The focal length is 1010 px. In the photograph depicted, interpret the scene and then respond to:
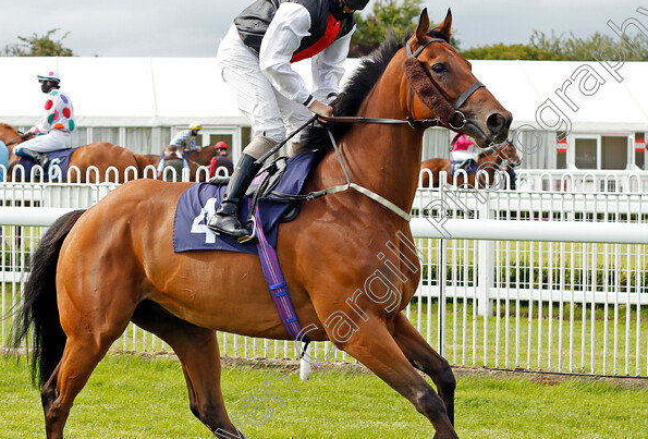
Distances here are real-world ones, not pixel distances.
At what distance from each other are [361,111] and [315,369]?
118 inches

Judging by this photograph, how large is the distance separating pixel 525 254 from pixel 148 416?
3.21 metres

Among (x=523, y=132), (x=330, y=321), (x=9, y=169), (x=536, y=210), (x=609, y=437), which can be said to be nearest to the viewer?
(x=330, y=321)

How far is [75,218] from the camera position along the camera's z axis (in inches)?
202

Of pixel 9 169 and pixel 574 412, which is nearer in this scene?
pixel 574 412

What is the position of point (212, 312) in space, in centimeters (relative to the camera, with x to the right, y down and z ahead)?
(-50, 42, 453)

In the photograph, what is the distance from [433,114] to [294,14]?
2.46 feet

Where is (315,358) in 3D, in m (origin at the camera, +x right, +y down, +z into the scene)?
(-0.06, 0.98, 7.09)

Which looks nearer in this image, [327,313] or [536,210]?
[327,313]

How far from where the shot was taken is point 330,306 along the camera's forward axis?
422 cm

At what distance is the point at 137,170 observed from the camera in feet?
43.7

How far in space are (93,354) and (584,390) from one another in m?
3.35

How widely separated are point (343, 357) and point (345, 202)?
117 inches

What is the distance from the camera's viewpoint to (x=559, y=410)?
239 inches

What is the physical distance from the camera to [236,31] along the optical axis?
4.76 m

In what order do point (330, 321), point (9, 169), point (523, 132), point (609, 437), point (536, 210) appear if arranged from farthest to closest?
point (523, 132) → point (9, 169) → point (536, 210) → point (609, 437) → point (330, 321)

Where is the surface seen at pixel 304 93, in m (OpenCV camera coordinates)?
(-0.09, -0.55, 4.38)

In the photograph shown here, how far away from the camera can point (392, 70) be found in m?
4.37

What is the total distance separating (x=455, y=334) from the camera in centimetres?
705

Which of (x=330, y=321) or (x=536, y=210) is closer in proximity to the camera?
(x=330, y=321)

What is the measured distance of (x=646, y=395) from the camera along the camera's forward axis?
640 centimetres

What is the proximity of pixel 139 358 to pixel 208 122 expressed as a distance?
53.4ft

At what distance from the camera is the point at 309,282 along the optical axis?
432cm
